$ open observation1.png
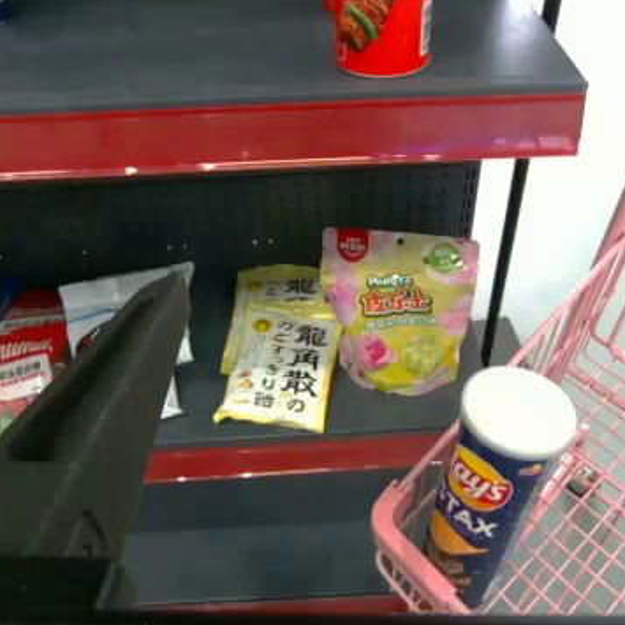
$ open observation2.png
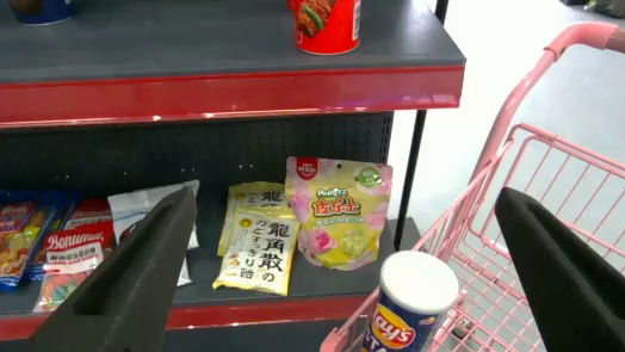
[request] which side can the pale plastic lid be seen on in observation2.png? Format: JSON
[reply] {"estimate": "right"}
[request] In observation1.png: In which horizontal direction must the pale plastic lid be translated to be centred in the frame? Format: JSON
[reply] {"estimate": "left"}
